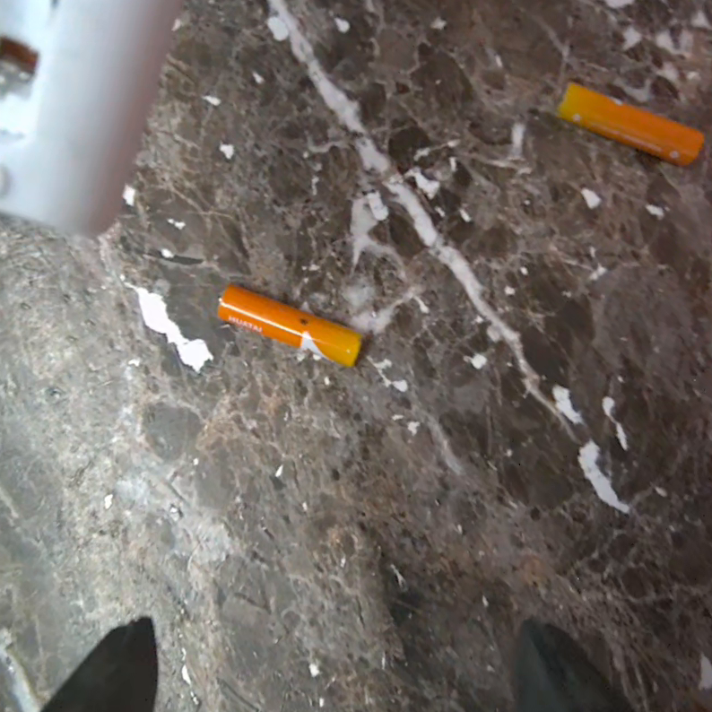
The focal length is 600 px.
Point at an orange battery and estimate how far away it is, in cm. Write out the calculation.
Pixel: (243, 308)
Edges: (221, 300), (358, 351)
Size in the image = sqrt((358 - 221)^2 + (351 - 300)^2) = 146 px
Physical size ≈ 4.3 cm
Depth = focal length * physical size / size in the image = 600 * 4.3 / 146 = 17.7 cm
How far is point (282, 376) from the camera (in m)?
0.18
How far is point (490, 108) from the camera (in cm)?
19.2
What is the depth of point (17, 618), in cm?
17.5
